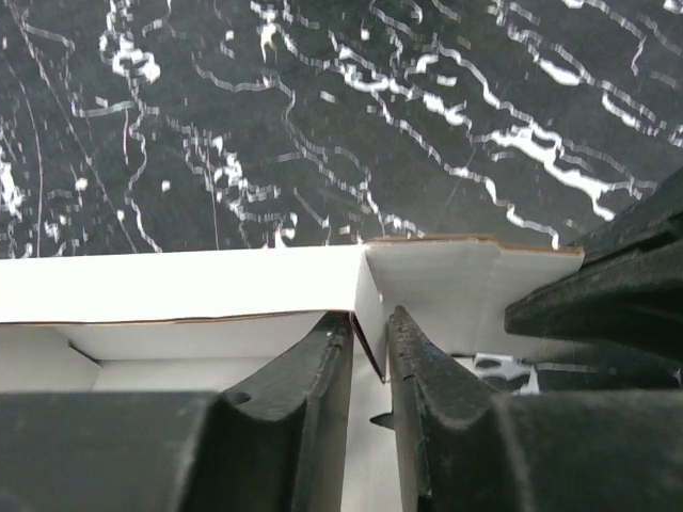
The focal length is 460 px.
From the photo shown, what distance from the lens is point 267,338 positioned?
6.81 inches

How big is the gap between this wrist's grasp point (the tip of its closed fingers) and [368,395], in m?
0.045

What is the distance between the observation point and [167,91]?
0.951 feet

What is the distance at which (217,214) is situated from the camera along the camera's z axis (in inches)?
9.27

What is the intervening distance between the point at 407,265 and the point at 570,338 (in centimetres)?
5.8

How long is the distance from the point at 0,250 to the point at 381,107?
21.0 centimetres

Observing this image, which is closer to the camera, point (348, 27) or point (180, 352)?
point (180, 352)

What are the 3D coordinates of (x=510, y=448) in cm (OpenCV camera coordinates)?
(1.4, 1.6, 3.8)

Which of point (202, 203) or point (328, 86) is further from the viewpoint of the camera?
point (328, 86)

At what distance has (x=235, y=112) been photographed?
0.893 feet

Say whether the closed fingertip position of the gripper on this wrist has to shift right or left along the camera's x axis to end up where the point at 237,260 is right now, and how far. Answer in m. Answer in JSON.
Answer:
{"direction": "left", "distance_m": 0.036}

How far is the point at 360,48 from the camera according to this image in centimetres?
28.7

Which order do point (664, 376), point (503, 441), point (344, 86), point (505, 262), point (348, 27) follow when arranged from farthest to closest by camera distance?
1. point (348, 27)
2. point (344, 86)
3. point (664, 376)
4. point (505, 262)
5. point (503, 441)

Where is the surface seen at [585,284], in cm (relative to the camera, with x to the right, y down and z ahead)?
(6.4, 0.7, 11.7)

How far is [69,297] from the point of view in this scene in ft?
0.406

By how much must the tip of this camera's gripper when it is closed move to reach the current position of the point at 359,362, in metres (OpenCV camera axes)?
(-0.002, 0.023, 0.035)

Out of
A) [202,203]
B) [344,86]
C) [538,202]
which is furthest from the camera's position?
[344,86]

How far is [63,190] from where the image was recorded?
25.9cm

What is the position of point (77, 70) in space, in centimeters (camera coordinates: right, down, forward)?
(-17.1, -12.0, 31.3)

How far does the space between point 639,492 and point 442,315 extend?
12.4 cm

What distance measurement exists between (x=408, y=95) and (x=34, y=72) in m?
0.248

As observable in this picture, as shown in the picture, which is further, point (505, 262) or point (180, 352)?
point (180, 352)

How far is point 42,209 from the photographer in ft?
0.831

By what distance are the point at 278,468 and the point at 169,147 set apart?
24.2cm

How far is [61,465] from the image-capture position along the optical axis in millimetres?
32

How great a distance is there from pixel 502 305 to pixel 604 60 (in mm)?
198

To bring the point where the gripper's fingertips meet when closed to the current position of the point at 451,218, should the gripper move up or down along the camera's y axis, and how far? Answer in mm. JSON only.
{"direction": "up", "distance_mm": 37}
